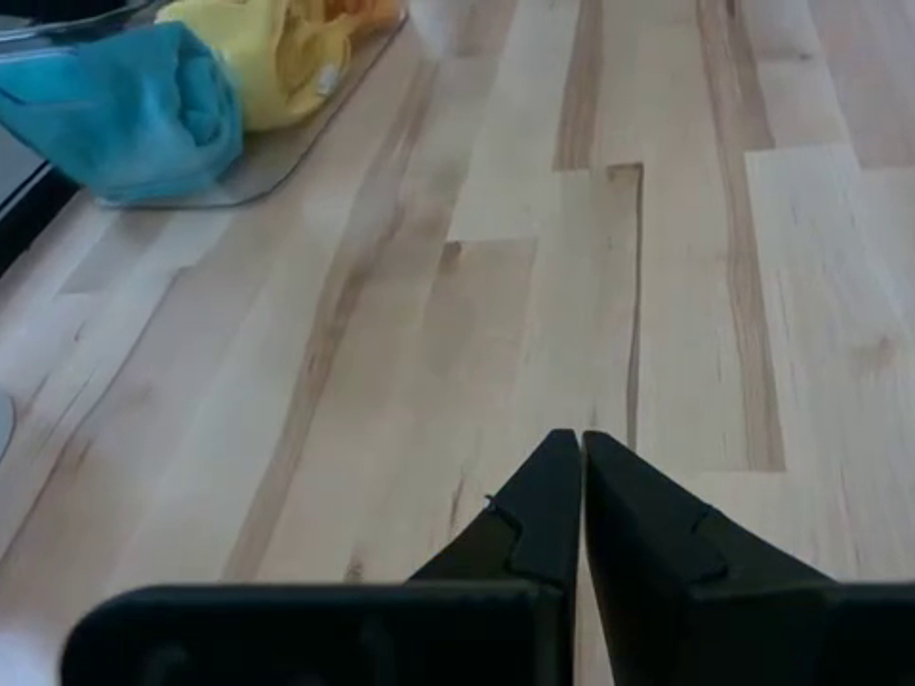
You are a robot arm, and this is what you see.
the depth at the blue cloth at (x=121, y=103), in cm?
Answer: Approximately 31.7 centimeters
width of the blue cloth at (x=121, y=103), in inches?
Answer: Approximately 4.5 inches
